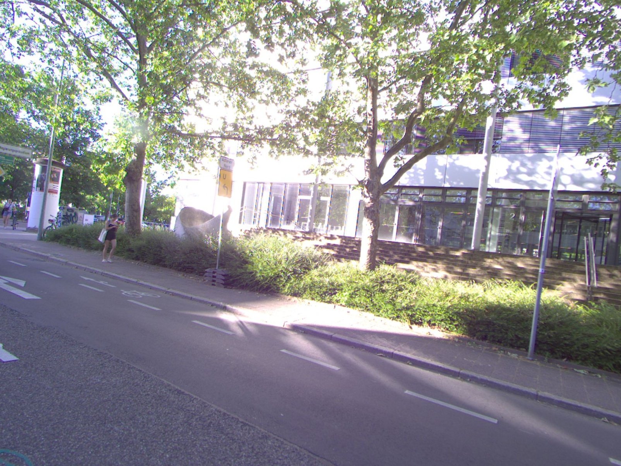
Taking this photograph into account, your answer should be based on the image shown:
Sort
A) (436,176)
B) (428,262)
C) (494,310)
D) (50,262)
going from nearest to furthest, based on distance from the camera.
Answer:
(494,310) → (50,262) → (428,262) → (436,176)

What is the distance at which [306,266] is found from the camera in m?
10.5

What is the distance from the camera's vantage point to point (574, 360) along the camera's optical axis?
6757mm

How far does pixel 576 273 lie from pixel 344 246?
8.91 m

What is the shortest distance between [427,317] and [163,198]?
48286 mm

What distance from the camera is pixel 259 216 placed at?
91.1 feet

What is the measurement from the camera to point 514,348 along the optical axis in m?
7.22

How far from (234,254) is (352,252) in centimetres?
735

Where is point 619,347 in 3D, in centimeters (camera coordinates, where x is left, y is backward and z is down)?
(-516, -642, 184)

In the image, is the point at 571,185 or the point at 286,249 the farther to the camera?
the point at 571,185

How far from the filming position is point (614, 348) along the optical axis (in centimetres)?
641

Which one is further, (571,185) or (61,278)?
(571,185)

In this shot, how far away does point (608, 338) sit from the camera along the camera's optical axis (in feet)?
21.6

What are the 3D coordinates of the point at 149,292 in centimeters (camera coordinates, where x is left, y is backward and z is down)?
(388, -912, 138)

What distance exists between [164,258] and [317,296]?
19.5 feet

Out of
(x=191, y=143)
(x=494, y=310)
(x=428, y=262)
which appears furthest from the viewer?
(x=191, y=143)

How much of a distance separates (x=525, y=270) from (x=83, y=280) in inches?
560

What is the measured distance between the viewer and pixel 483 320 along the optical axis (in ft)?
24.7

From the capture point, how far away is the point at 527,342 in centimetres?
711

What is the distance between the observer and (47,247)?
15.4m

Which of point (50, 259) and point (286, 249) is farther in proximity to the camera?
point (50, 259)

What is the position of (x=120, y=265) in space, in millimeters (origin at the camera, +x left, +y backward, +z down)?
(6335, -12639, 1032)

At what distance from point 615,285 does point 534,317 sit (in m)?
7.41
